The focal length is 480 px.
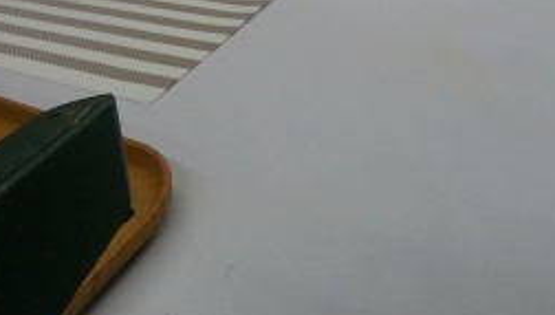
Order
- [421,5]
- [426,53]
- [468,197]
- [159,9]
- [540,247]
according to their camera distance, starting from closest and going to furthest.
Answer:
[540,247] → [468,197] → [426,53] → [421,5] → [159,9]

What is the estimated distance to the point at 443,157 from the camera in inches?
8.21

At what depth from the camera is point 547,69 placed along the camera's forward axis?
25.3 centimetres

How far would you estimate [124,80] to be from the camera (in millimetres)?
286

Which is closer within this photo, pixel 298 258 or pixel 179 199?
pixel 298 258

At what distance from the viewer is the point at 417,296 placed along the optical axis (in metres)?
0.159

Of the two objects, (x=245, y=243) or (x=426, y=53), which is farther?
(x=426, y=53)

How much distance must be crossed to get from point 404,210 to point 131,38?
8.87 inches

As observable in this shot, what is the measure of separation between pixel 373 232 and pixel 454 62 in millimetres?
137

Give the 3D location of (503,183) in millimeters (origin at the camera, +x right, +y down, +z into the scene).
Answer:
(94, 11, 192)

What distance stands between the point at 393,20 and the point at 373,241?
0.190 metres

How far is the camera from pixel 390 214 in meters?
0.188

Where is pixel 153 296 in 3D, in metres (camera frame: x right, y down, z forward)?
(-0.042, 0.047, 0.174)

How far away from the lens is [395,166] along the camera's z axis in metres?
0.208

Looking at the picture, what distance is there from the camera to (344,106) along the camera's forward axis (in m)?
0.247

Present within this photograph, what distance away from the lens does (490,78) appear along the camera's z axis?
0.253m

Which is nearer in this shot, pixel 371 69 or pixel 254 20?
pixel 371 69

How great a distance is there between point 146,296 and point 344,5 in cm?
24.8

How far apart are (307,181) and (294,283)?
50mm

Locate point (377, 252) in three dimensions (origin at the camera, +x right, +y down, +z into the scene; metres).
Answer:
(0.037, 0.035, 0.175)

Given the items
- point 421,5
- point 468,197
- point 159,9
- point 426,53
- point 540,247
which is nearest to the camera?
point 540,247

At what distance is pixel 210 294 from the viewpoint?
17.2cm

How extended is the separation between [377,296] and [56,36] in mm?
287
